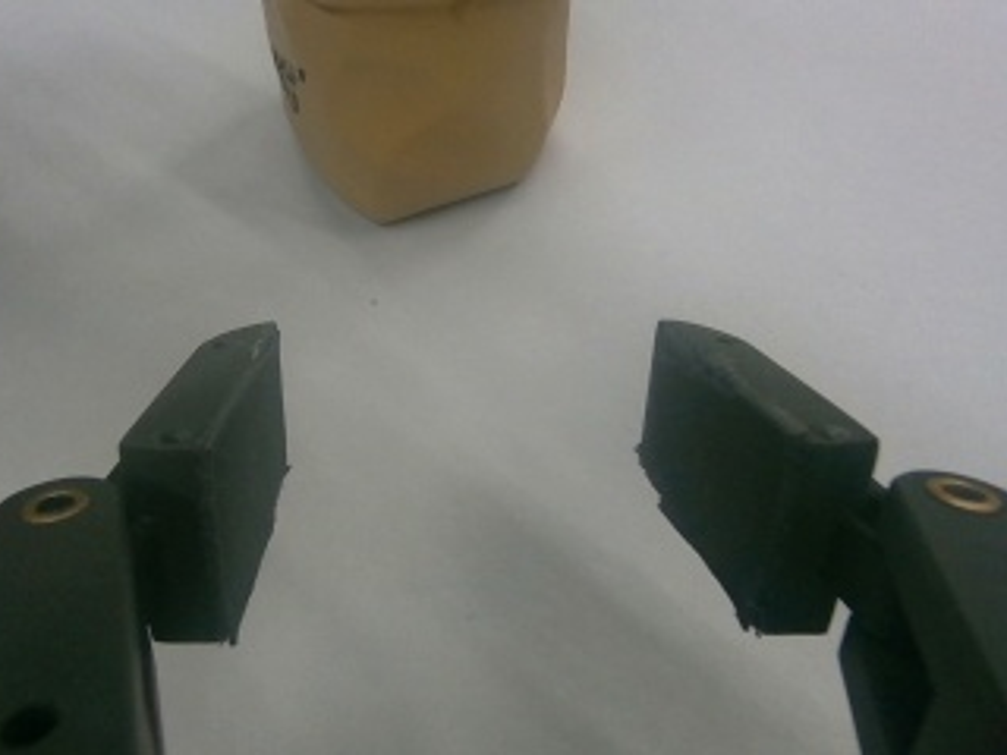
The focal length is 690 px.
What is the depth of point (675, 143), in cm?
19.5
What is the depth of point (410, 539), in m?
0.14
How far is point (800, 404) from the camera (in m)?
0.08
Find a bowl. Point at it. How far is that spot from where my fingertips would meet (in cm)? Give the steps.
Where the fingertips would meet: at (471, 417), depth ≈ 11.2 cm
Bowl: at (420, 102), depth ≈ 14.9 cm
Ahead = object depth − fingertip depth = 14.9 − 11.2 = 3.7 cm
Right of the fingertips ≈ -0.8 cm
Down from the fingertips ≈ -6.7 cm
Total distance = √(ahead² + right² + down²) = √(3.7² + (-0.8)² + (-6.7)²) = 7.7 cm
